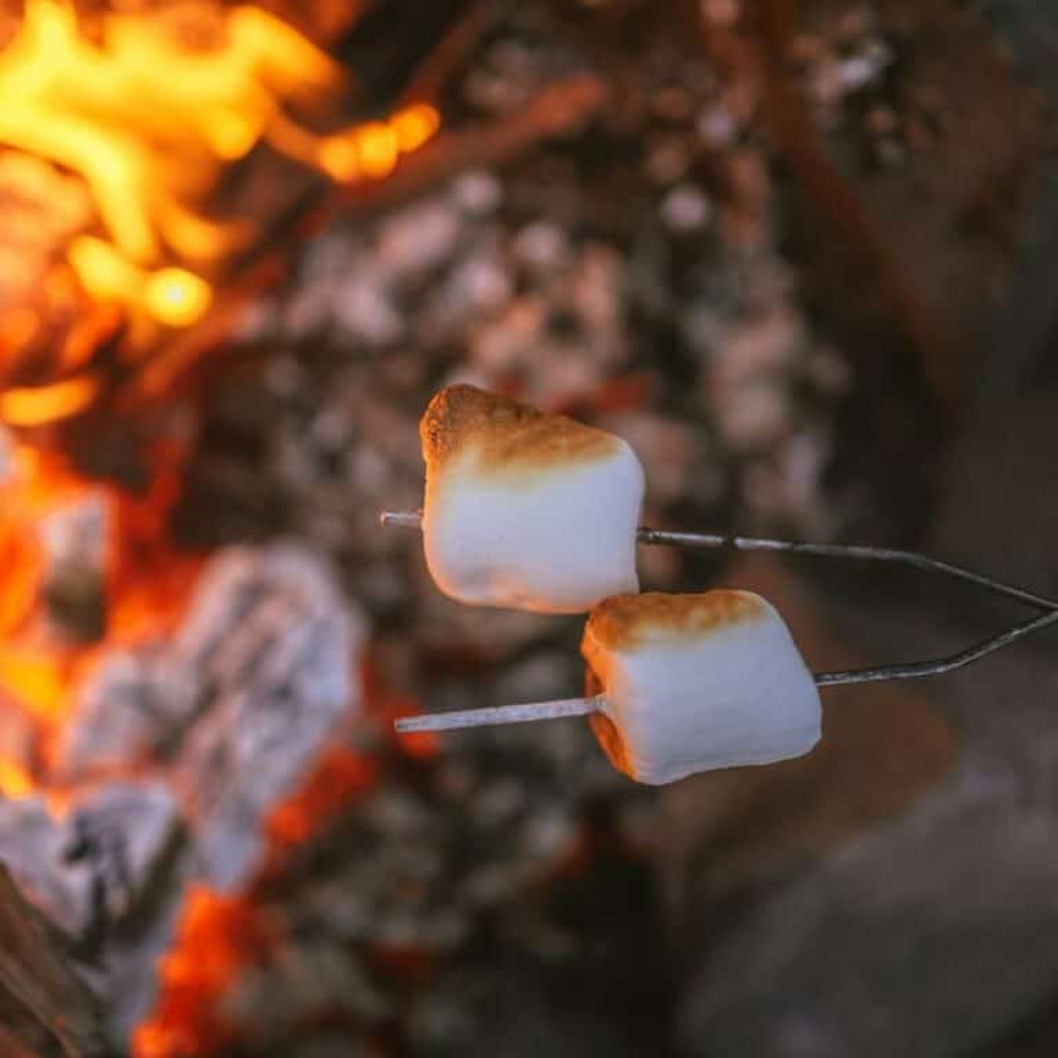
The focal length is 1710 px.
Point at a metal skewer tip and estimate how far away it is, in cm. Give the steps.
Location: (499, 717)
Endpoints: (394, 725), (601, 706)
Apparent span = sqrt((601 - 394)^2 + (725 - 706)^2) = 208 px
Real span: about 2.9 cm
Depth = focal length * real span / apparent span = 1710 * 2.9 / 208 = 23.8 cm
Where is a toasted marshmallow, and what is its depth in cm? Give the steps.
Location: (697, 685)
Endpoints: (590, 666), (818, 704)
Apparent span = sqrt((818 - 590)^2 + (704 - 666)^2) = 231 px
Real span: about 3.3 cm
Depth = focal length * real span / apparent span = 1710 * 3.3 / 231 = 24.4 cm
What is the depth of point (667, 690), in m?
0.242
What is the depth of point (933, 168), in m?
0.354
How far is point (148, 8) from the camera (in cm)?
33.7
